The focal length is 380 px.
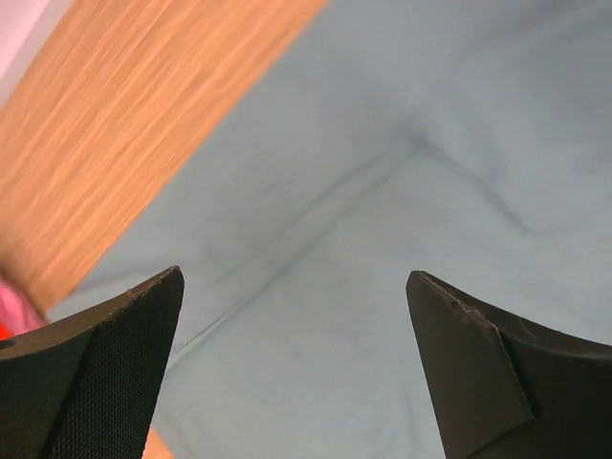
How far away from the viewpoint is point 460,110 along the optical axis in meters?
0.29

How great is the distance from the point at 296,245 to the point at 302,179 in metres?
0.06

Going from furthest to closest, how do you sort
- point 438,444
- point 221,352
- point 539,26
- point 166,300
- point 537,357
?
point 221,352 > point 438,444 > point 539,26 > point 166,300 > point 537,357

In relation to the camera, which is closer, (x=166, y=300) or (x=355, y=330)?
(x=166, y=300)

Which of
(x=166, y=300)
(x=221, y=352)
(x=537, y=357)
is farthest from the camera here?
(x=221, y=352)

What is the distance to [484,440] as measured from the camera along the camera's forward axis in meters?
0.09

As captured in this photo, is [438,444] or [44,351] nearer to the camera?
[44,351]

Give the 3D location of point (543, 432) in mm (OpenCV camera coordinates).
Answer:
(45, 38, 70)

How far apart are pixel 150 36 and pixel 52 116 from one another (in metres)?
0.14

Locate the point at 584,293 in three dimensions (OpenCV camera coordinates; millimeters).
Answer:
(211, 47, 281)

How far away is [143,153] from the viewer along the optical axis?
14.68 inches

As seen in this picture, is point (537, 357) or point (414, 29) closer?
point (537, 357)

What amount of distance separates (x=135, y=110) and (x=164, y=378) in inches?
10.94

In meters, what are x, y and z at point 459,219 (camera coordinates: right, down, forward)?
(0.122, -0.010, 0.299)

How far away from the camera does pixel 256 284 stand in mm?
354

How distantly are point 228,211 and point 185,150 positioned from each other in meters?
0.07

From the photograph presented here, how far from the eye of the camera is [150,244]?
382 millimetres

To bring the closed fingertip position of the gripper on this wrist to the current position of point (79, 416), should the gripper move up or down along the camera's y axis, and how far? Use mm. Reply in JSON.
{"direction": "down", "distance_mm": 21}

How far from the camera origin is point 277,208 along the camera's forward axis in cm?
34.0

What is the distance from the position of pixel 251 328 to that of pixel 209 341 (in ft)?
0.16

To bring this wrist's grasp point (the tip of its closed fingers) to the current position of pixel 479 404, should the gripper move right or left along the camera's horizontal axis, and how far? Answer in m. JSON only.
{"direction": "right", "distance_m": 0.046}

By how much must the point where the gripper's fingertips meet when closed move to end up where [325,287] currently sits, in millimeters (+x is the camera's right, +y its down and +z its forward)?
(20, 32, 187)

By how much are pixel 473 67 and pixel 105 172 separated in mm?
358

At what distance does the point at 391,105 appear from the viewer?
304 mm

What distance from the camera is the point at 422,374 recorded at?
0.32 m

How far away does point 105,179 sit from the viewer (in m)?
0.39

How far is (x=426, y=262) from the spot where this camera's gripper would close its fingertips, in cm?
19.1
